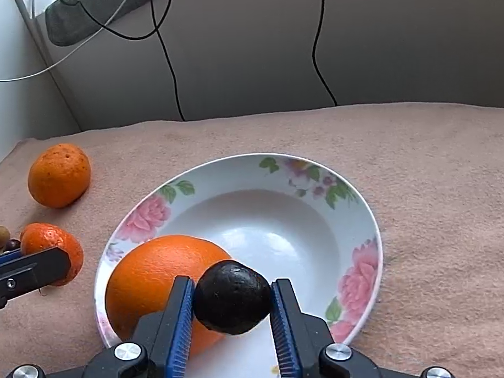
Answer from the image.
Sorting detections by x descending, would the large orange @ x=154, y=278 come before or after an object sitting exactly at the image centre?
After

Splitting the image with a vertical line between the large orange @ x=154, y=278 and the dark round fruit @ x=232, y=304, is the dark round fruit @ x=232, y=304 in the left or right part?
Right

